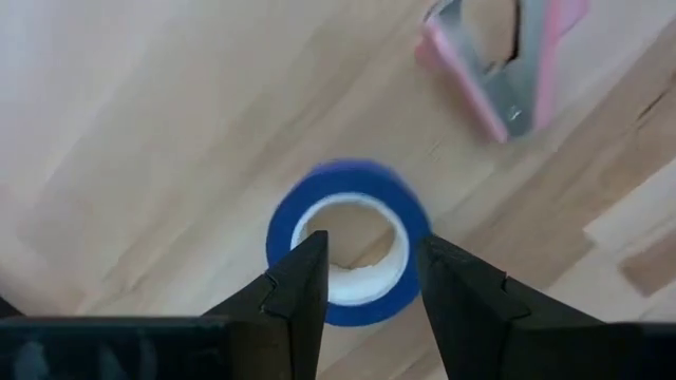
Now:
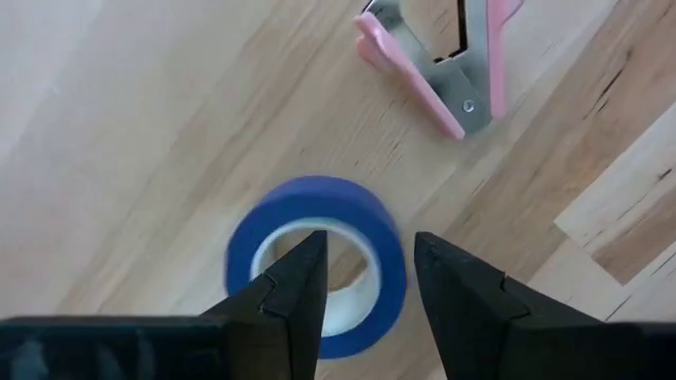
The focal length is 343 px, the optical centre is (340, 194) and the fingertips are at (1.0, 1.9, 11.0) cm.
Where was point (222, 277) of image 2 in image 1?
[265, 246]
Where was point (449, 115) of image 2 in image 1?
[493, 120]
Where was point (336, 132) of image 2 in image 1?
[386, 125]
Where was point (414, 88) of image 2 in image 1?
[464, 91]
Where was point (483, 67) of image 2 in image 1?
[532, 77]
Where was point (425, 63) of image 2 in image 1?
[477, 70]
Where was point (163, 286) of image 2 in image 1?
[209, 253]
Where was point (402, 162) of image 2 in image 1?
[443, 158]
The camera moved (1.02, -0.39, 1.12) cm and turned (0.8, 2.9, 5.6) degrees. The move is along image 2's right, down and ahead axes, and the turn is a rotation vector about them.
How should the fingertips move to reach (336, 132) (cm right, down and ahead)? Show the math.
Match in image 1: (386, 125)
Lens distortion: small
Corrected for the turn = (386, 125) rotated by (-0.8, -2.9, -5.6) degrees = (362, 127)
Shift in x = 362 - 336 = 26 px
Pixels from centre = 362 - 340 = 22 px
Depth = (focal length · move right - pixels from centre · move ahead) / shift = (343 · 1.02 - 22 · 1.12) / 26 = (349.86 - 24.64) / 26 = 325.22 / 26 = 12.5 cm
Right of the camera = (x - centre x) · depth / focal length = (336 - 340) · 12.5 / 343 = -0.1 cm
Down from the camera = (y - centre y) · depth / focal length = (132 - 194) · 12.5 / 343 = -2.3 cm
From the fingertips = (right, down, depth) - fingertips = (-0.1, -2.3, 12.5) - (1.0, 1.9, 11.0) = (-1.1, -4.2, 1.5) cm
Is that point where the fingertips would close? no
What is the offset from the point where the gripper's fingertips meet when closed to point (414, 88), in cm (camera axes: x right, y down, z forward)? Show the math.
Match in image 1: (464, 91)
Lens distortion: small
Corrected for the turn = (464, 91) rotated by (-0.8, -2.9, -5.6) degrees = (434, 87)
Shift in x = 434 - 414 = 20 px
Pixels from centre = 434 - 340 = 94 px
Depth = (focal length · move right - pixels from centre · move ahead) / shift = (343 · 1.02 - 94 · 1.12) / 20 = (349.86 - 105.28) / 20 = 244.58 / 20 = 12.2 cm
Right of the camera = (x - centre x) · depth / focal length = (414 - 340) · 12.2 / 343 = 2.6 cm
Down from the camera = (y - centre y) · depth / focal length = (88 - 194) · 12.2 / 343 = -3.8 cm
From the fingertips = (right, down, depth) - fingertips = (2.6, -3.8, 12.2) - (1.0, 1.9, 11.0) = (1.6, -5.7, 1.2) cm
Is that point where the fingertips would close? no
